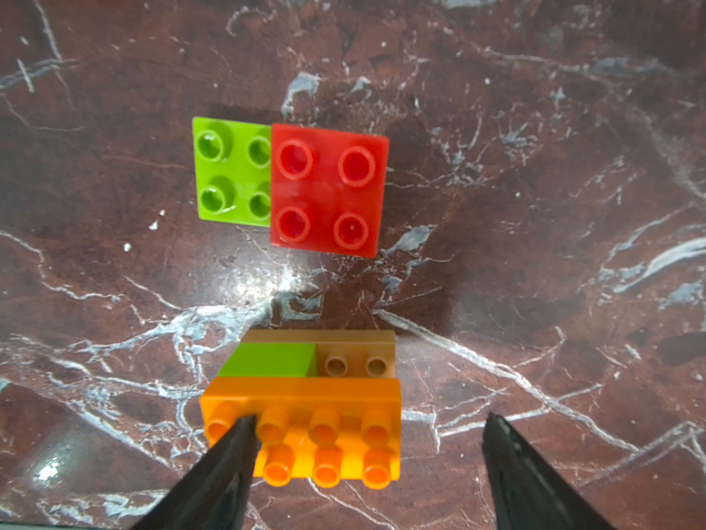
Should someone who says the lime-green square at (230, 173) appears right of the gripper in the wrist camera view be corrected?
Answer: yes
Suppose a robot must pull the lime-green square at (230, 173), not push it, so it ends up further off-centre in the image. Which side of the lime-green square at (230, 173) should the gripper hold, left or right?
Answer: left
